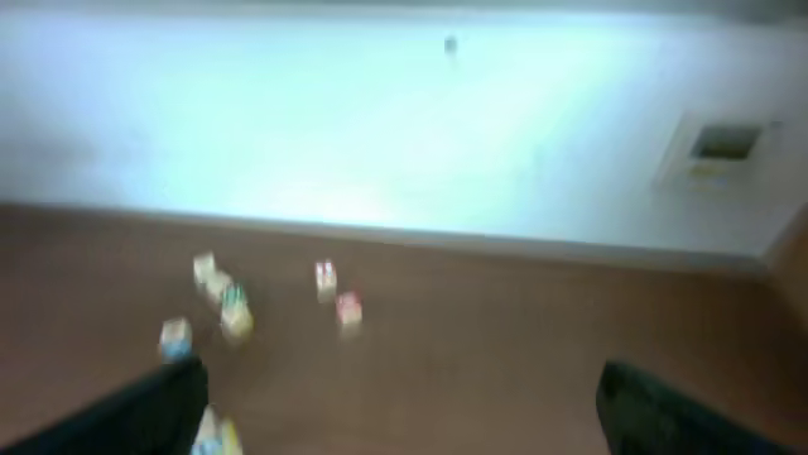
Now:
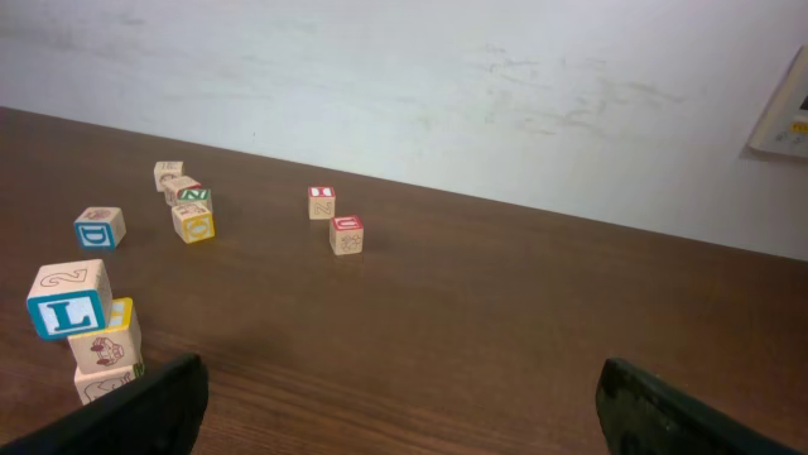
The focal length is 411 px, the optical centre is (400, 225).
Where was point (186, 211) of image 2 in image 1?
[232, 314]
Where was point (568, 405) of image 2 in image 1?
[507, 432]
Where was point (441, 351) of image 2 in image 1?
[425, 405]
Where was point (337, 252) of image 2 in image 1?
[345, 326]
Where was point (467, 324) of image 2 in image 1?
[442, 376]
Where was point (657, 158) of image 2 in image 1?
[586, 197]
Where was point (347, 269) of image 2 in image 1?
[354, 343]
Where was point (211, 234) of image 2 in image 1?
[252, 327]
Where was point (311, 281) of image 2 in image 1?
[331, 358]
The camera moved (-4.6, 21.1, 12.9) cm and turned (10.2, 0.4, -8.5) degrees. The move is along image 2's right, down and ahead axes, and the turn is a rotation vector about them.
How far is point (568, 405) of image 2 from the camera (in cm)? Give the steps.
Match in image 1: (507, 432)
Lens distortion: small
Corrected for the turn = (507, 432) rotated by (-10.2, -0.4, 8.5) degrees = (475, 549)
Disparity in y = 549 - 405 = 144 px
Pixels from centre = 549 - 225 = 324 px
Depth = (focal length · move down - pixels from centre · move ahead) / disparity = (411 · 21.1 - 324 · 12.9) / 144 = (8672.1 - 4179.6) / 144 = 4492.5 / 144 = 31.2 cm
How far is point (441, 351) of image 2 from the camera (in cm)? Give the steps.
Match in image 1: (425, 405)
Lens distortion: small
Corrected for the turn = (425, 405) rotated by (-10.2, -0.4, 8.5) degrees = (389, 502)
Disparity in y = 502 - 351 = 151 px
Pixels from centre = 502 - 225 = 277 px
Depth = (focal length · move down - pixels from centre · move ahead) / disparity = (411 · 21.1 - 277 · 12.9) / 151 = (8672.1 - 3573.3) / 151 = 5098.8 / 151 = 33.8 cm
